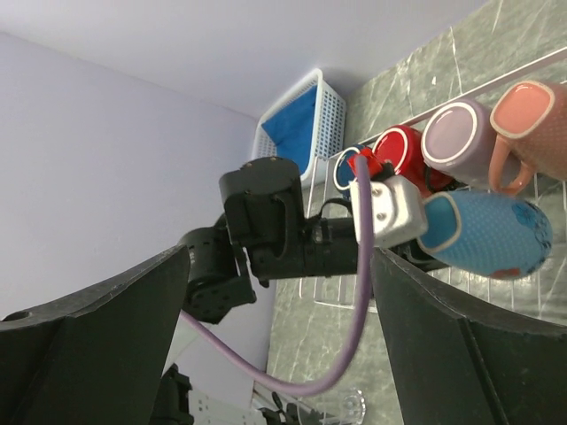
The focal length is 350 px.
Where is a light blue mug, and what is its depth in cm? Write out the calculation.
Pixel: (491, 235)
Endpoints: (479, 274), (493, 193)
Size in the image = √((493 - 479)² + (274 - 193)²) = 82 px
True size ≈ 7.4 cm
Distance = focal length × true size / size in the image = 350 × 7.4 / 82 = 31.6 cm
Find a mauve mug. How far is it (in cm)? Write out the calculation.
Pixel: (459, 135)
Endpoints: (453, 176), (464, 99)
Size in the image = √((464 - 453)² + (176 - 99)²) = 78 px
True size ≈ 8.6 cm
Distance = focal length × true size / size in the image = 350 × 8.6 / 78 = 38.6 cm
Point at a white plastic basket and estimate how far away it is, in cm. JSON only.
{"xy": [325, 139], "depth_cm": 74.8}
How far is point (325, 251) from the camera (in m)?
0.319
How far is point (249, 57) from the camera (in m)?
0.772
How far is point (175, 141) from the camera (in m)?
0.931
